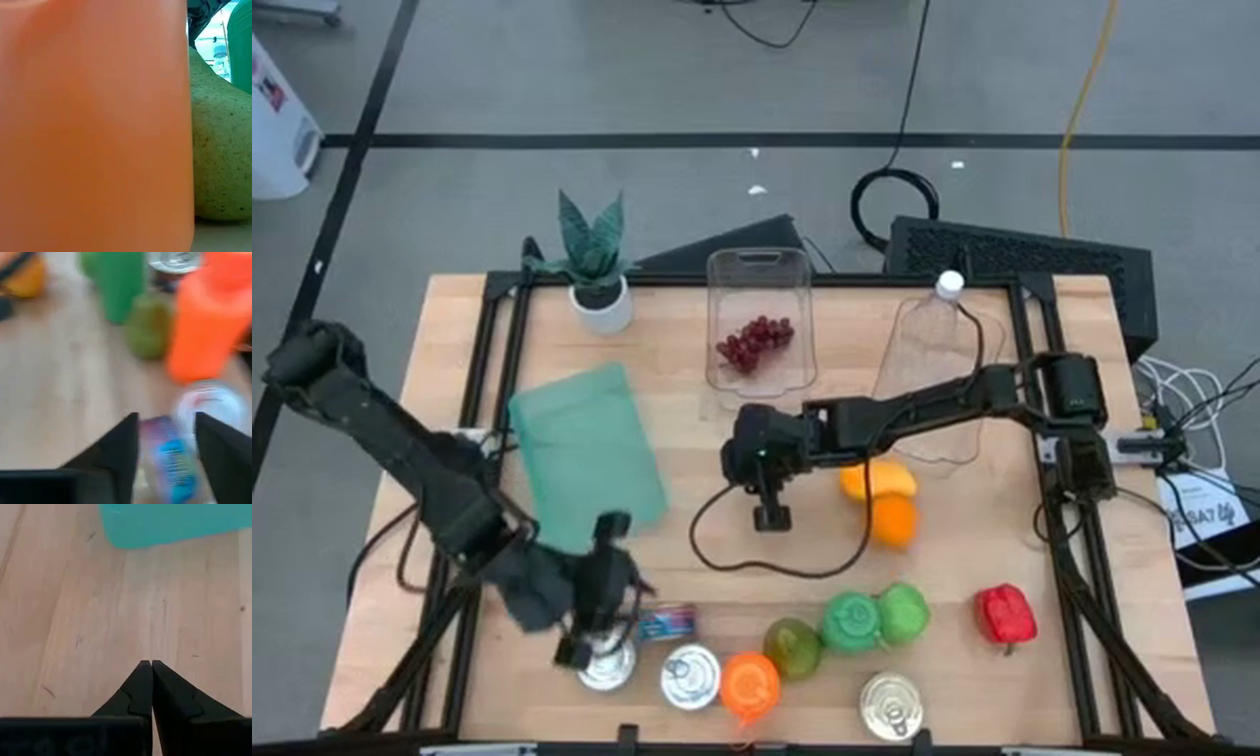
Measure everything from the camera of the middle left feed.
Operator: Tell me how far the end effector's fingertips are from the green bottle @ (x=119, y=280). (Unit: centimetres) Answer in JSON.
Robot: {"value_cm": 22.1}
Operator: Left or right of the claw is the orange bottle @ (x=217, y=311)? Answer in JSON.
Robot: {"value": "right"}
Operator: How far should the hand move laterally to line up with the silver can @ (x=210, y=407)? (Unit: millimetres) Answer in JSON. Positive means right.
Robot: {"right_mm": 60}
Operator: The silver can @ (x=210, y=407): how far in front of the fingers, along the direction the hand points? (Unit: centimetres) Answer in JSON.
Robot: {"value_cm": 12.7}
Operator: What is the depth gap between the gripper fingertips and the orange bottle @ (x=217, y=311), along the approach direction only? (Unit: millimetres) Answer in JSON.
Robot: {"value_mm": 93}
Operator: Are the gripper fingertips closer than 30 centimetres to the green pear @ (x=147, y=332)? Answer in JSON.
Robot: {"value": true}
